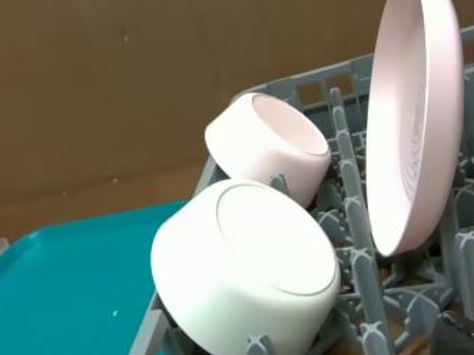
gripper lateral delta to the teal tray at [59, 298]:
left by 6.0 in
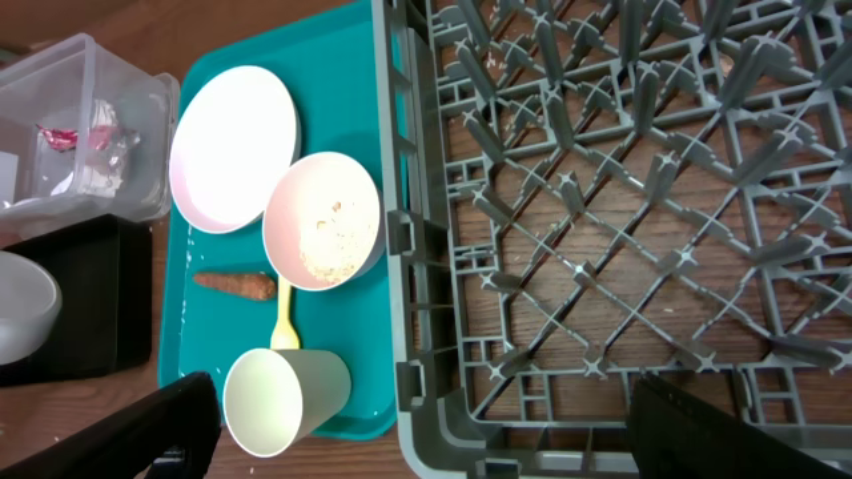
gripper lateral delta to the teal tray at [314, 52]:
left by 4.7 in
